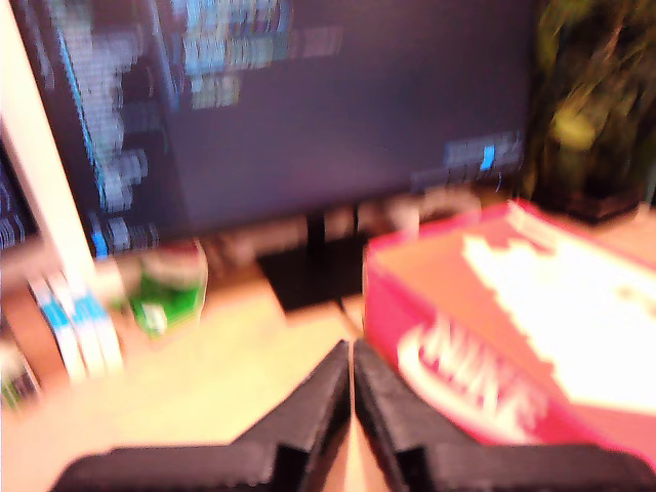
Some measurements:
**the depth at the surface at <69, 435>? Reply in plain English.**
Around 16.6 inches.

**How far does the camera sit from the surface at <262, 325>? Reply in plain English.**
Close to 21.6 inches.

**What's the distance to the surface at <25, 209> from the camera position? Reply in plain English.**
Roughly 18.8 inches from the viewpoint.

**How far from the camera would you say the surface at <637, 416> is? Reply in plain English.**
The surface at <637, 416> sits about 11.1 inches away.

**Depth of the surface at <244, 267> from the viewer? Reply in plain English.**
Depth: 26.3 inches.

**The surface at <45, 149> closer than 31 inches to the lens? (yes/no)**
yes

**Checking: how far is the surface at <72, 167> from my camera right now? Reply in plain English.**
The surface at <72, 167> sits about 16.9 inches away.

